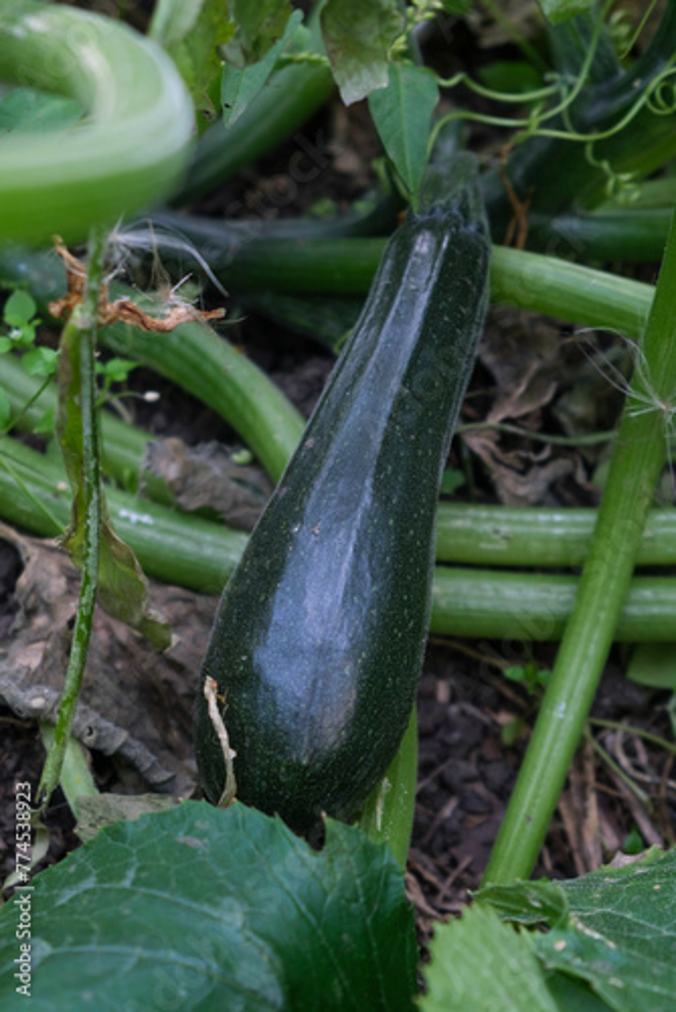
> Compute the depth of the dark green zucchini seen at (355, 539) in camera coordinates. (Unit: m)
0.521 metres
